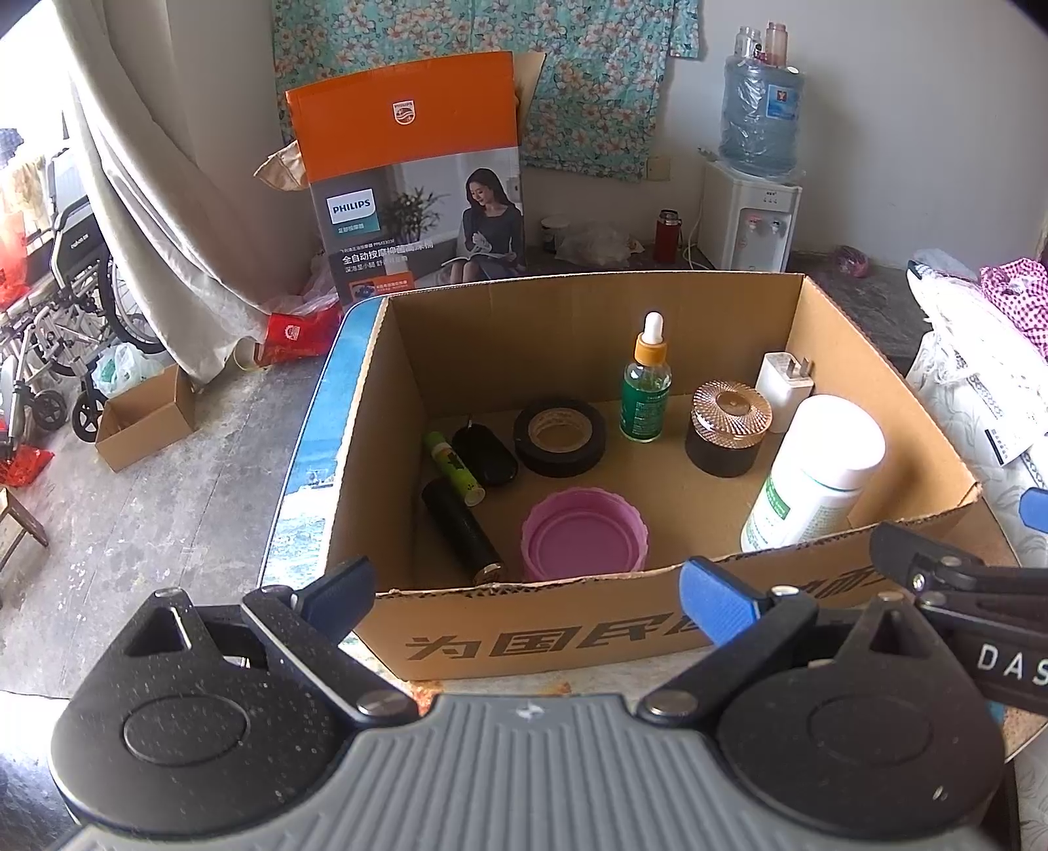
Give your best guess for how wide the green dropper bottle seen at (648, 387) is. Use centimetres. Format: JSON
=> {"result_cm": 3.4}
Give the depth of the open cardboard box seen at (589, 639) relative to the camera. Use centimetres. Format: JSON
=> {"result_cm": 21.5}
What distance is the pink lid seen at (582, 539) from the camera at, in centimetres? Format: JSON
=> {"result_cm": 30.8}
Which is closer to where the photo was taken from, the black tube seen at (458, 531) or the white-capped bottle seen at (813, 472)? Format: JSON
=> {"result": "white-capped bottle"}
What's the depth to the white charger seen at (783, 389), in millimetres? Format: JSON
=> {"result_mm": 343}
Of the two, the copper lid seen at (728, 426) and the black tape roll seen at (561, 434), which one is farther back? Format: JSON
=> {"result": "black tape roll"}
